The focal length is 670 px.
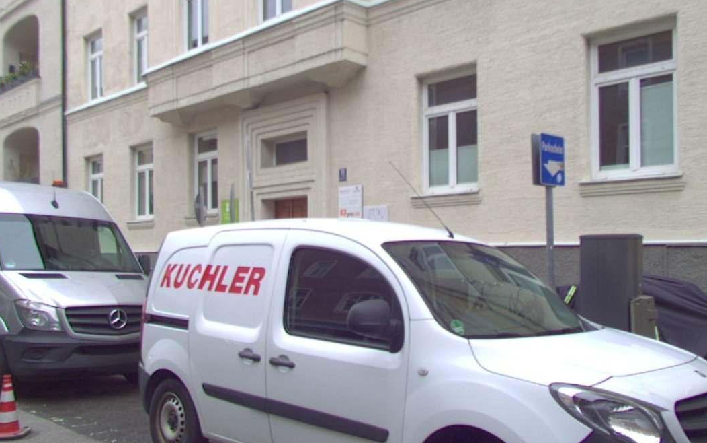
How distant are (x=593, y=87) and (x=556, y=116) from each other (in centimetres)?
61

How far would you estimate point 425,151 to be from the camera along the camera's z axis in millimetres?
11591

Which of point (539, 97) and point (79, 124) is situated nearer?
point (539, 97)

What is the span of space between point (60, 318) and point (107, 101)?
1341cm

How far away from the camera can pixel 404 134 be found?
11.7 metres

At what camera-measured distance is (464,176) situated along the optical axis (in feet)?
36.4

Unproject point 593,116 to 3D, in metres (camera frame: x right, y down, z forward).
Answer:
(3.39, -1.43, 9.55)

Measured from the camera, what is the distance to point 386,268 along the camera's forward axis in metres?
3.61

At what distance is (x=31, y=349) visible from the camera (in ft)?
22.3

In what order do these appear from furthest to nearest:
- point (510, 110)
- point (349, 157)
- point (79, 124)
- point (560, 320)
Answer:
point (79, 124), point (349, 157), point (510, 110), point (560, 320)

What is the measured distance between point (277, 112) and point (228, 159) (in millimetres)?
1914

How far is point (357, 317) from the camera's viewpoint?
3.91 meters

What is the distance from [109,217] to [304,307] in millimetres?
5796

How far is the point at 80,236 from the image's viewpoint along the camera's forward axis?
31.2 ft

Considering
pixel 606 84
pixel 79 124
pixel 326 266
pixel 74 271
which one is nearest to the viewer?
pixel 326 266

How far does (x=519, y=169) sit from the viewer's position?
1012 cm

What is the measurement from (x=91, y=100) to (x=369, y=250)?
1903 cm

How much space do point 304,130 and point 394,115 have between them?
2372 millimetres

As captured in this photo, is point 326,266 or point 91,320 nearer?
point 326,266

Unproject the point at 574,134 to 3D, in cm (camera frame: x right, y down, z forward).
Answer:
(311, -118, 953)

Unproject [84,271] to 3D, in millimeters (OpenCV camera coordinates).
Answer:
(-3204, 585, 7950)

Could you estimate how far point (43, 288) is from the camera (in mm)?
7145

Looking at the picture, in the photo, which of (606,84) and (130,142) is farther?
(130,142)
